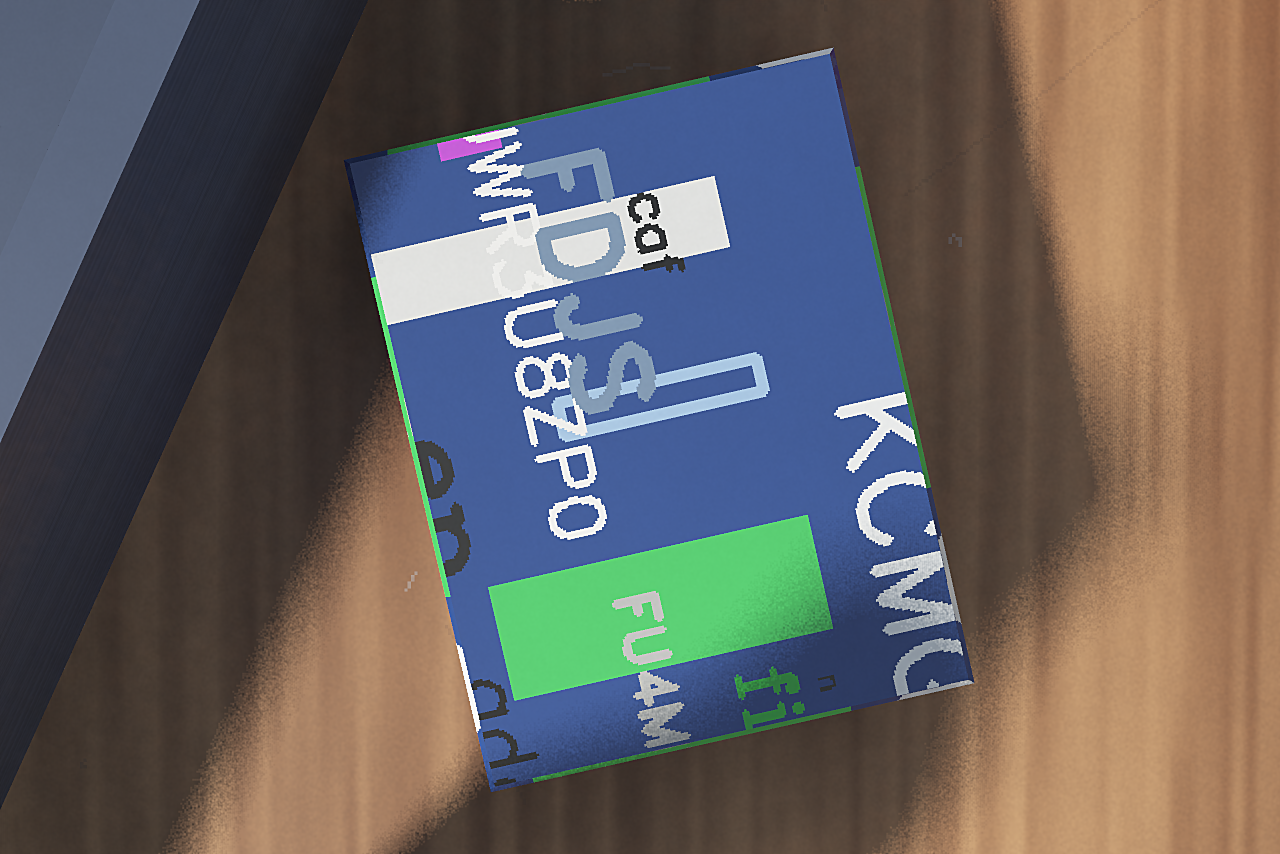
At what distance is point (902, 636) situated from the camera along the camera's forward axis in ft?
0.80

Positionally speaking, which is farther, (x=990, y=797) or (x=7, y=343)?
(x=990, y=797)

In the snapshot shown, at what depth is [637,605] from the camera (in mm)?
244

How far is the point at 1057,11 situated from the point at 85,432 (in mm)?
153

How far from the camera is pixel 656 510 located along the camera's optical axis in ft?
0.80

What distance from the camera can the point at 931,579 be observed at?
0.802 ft

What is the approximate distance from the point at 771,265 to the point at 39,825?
14.1cm

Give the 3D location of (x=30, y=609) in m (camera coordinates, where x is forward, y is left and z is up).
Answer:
(0.239, 0.081, -0.024)

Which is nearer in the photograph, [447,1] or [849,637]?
[849,637]

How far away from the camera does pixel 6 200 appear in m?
0.27

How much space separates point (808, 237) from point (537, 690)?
7.2cm

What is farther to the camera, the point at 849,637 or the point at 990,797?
the point at 990,797

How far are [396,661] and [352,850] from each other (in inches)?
1.17

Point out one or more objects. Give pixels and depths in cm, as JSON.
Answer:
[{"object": "box", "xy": [660, 419], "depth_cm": 24.3}]

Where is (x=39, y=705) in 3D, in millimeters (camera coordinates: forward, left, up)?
(268, 90, -42)

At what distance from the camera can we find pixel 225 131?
0.23 metres

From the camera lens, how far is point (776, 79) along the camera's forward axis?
0.24 metres

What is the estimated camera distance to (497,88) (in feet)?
0.88
